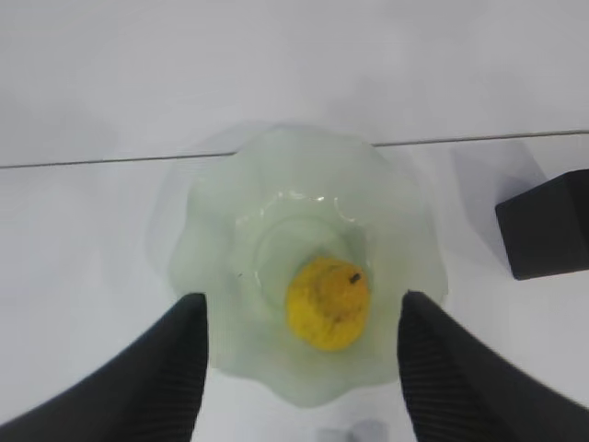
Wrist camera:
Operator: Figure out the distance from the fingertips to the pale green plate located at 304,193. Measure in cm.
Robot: 29.5
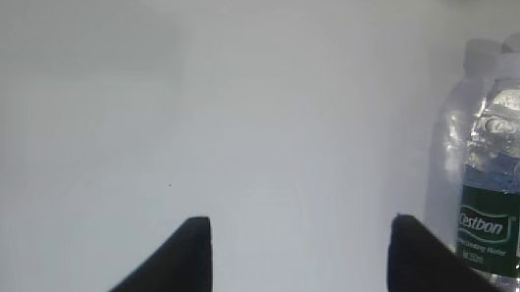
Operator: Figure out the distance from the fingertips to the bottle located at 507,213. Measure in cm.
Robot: 23.8
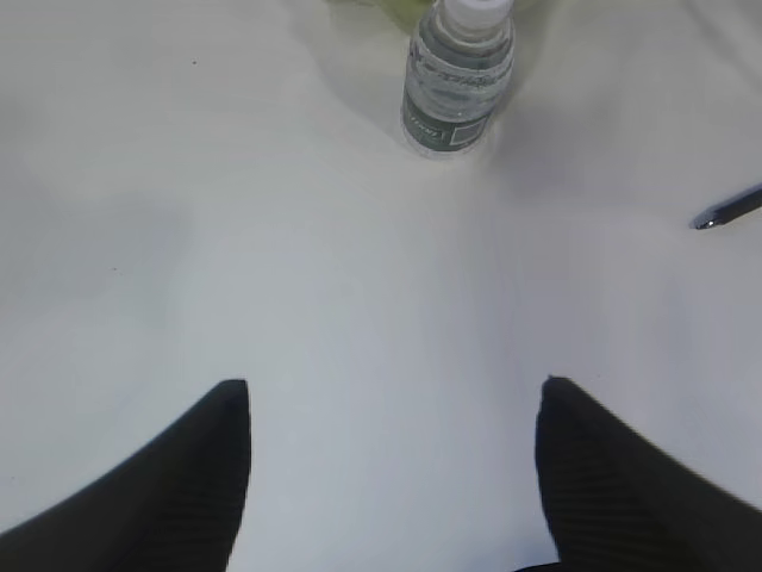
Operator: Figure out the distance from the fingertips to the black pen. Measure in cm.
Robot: 39.0
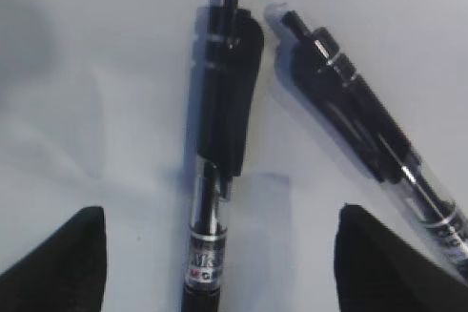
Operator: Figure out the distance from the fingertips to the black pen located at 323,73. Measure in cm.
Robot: 5.2
